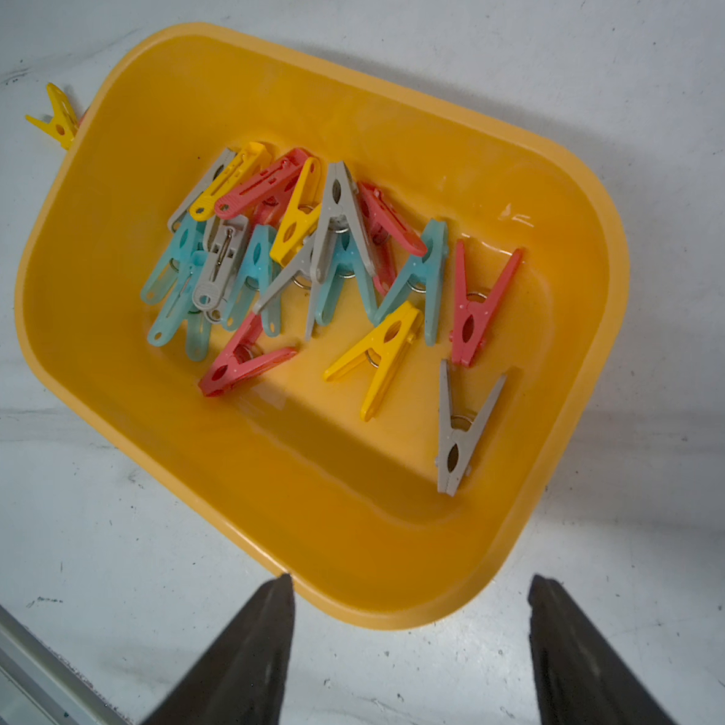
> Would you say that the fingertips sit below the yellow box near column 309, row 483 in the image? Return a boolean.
True.
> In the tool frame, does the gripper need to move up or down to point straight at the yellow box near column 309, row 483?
You'd move down.
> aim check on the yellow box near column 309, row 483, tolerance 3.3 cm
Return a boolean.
False
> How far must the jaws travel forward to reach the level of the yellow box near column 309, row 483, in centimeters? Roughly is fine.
Around 9 cm to go.
